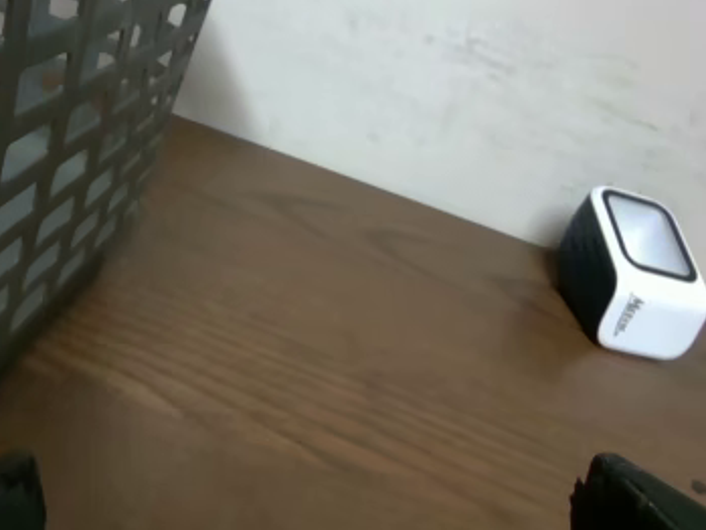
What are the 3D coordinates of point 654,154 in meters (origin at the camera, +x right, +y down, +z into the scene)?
(0.268, -0.099, 0.605)

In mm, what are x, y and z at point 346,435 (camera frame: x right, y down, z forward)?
(-4, 90, 346)

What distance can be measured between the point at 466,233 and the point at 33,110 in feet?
1.560

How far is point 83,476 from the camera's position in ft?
0.884

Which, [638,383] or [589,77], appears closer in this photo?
[638,383]

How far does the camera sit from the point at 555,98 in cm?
58.5

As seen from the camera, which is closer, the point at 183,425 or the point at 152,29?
the point at 152,29

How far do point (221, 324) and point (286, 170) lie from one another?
241mm

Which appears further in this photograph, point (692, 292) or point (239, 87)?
point (239, 87)

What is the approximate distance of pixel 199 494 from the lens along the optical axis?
0.284m

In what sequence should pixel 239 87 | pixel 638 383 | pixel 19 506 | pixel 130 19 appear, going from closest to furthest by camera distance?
pixel 19 506 < pixel 130 19 < pixel 638 383 < pixel 239 87

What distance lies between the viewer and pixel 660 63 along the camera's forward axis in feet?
1.856

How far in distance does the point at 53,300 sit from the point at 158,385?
0.067 m

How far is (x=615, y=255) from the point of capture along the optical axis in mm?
514

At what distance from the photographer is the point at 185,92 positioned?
0.599 metres

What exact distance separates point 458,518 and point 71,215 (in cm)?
23.0

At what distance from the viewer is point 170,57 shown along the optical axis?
0.301 meters

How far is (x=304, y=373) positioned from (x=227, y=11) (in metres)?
0.349

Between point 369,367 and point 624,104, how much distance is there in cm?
35.2

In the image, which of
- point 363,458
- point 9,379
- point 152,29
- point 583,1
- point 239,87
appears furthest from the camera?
point 239,87

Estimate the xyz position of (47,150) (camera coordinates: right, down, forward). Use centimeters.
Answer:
(-9.8, -3.7, 20.4)

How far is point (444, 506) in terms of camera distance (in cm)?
33.2

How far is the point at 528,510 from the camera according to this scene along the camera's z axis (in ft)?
1.152
